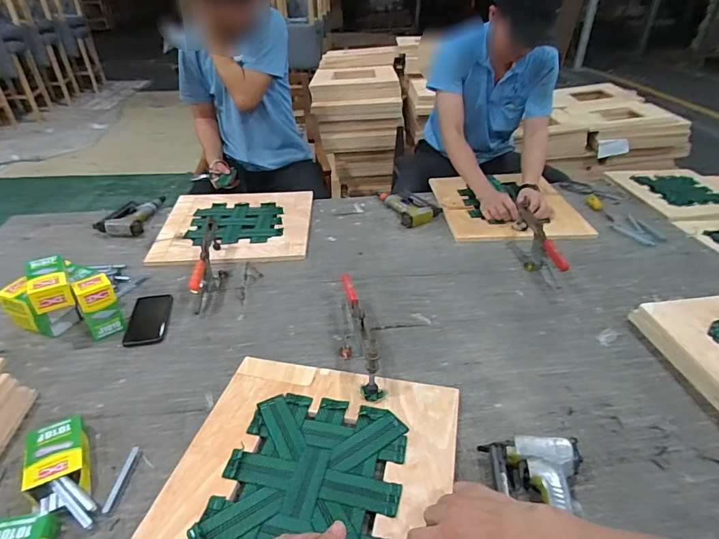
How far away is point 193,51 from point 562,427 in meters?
1.57

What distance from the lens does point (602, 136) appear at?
2.24 metres

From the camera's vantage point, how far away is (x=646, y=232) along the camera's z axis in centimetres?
121.8

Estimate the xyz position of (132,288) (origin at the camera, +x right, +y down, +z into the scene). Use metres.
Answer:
(-0.546, 0.045, 1.047)

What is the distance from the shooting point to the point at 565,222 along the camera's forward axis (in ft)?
4.23

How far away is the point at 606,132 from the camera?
7.288 feet

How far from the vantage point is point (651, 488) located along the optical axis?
2.066 feet

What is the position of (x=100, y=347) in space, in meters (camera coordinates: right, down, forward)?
(-0.527, 0.159, 0.885)

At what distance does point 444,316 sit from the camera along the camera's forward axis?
0.95 metres

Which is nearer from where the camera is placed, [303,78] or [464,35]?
[464,35]

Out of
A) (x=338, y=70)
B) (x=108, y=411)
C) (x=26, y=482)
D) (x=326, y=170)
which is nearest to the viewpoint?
(x=26, y=482)

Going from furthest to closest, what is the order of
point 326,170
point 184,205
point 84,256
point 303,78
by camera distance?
1. point 303,78
2. point 326,170
3. point 184,205
4. point 84,256

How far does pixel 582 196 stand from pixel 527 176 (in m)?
0.19

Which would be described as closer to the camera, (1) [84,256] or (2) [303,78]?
(1) [84,256]

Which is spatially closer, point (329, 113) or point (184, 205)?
point (184, 205)

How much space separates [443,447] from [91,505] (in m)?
0.51

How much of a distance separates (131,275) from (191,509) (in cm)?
67.0

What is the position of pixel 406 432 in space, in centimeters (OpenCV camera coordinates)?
(7.5, 26.2, 69.7)

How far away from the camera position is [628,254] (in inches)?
44.06

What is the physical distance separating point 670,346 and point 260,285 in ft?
2.84

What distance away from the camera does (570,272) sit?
106.2 cm

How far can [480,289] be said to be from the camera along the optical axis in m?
1.05

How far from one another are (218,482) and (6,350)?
58.4 cm
